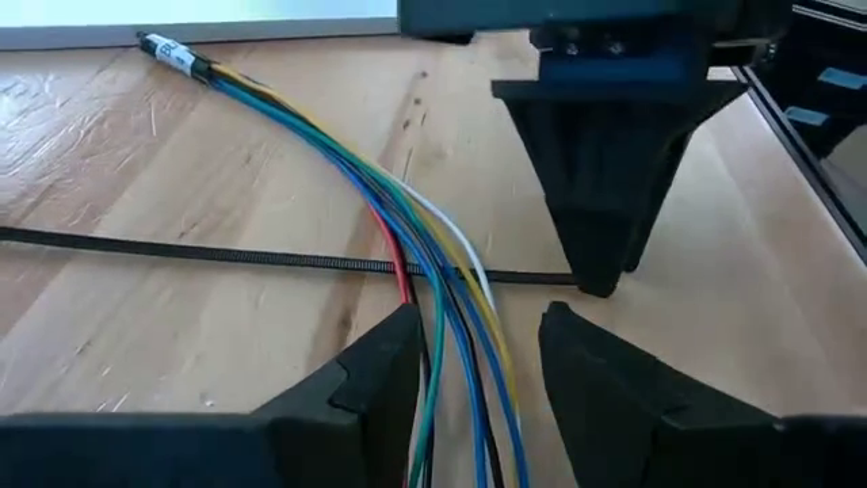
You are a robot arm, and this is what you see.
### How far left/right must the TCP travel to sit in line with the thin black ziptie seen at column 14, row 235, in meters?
Left by 0.139 m

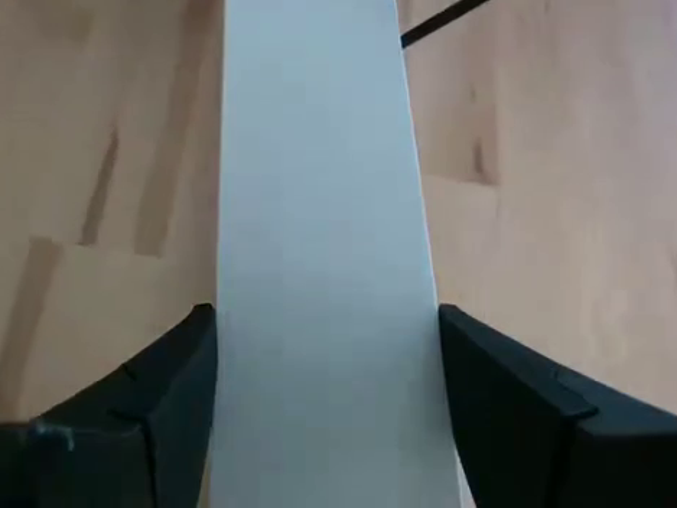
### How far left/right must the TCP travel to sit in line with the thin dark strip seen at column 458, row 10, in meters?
Right by 0.073 m

